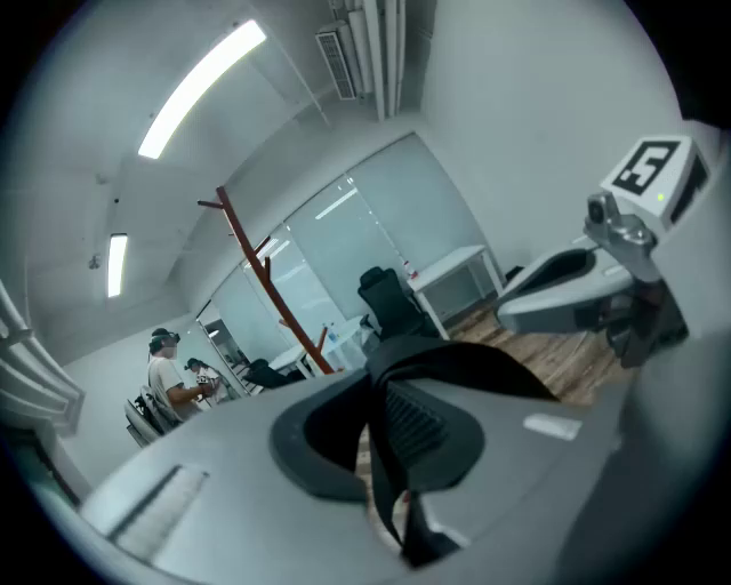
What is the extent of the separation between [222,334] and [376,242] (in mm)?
3806

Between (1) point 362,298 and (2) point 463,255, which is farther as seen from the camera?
(1) point 362,298

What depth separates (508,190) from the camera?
1506 millimetres

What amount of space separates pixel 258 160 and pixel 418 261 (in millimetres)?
2925

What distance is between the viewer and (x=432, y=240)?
82.84 inches

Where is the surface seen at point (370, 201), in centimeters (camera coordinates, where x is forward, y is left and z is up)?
(210.5, -4.9, 112.4)

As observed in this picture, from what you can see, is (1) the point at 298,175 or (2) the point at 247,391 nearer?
(1) the point at 298,175

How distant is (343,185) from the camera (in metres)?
2.101

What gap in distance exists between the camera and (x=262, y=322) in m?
2.620

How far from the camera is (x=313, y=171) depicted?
208.5 cm

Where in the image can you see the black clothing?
[457, 361]

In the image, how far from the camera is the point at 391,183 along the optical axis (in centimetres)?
202.6

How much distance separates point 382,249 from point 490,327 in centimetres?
157.4

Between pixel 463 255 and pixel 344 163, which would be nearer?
pixel 463 255

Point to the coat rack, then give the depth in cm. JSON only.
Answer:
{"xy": [266, 286], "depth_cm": 50.2}

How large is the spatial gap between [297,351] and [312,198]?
212.7 centimetres

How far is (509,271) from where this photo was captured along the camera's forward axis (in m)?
1.994

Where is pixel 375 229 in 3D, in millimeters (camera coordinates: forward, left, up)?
(2167, -108, 764)

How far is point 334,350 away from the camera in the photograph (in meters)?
1.556
